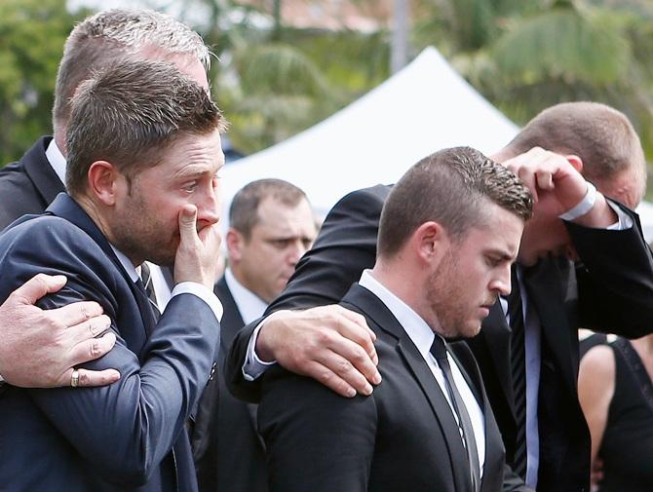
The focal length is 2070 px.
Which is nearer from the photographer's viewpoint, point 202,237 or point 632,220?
point 202,237

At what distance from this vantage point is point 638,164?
694 centimetres

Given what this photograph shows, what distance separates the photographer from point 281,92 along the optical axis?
1602 inches

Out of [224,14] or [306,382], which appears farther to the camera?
[224,14]

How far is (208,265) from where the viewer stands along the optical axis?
14.4ft

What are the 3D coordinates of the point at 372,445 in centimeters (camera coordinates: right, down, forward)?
(11, 46, 474)

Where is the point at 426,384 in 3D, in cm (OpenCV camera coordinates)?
(24, 34, 503)

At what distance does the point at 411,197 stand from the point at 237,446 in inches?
100

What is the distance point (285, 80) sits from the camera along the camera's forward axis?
3984 centimetres

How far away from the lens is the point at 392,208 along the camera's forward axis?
5341 mm

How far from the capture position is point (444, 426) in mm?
4932

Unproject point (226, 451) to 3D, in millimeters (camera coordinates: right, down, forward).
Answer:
(-367, 756, 7614)

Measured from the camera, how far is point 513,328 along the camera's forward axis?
6.78 meters

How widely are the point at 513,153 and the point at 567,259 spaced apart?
1.51ft

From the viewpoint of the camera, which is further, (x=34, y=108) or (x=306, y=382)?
(x=34, y=108)

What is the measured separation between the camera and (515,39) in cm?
3746

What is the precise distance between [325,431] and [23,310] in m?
1.02

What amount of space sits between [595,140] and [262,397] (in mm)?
2031

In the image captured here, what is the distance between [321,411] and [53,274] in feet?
3.19

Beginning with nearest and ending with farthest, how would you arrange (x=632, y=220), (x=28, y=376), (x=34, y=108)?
(x=28, y=376)
(x=632, y=220)
(x=34, y=108)

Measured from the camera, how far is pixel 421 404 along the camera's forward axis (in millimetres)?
4918

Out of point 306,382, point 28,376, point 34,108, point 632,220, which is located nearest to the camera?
point 28,376

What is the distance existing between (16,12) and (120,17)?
3390 centimetres
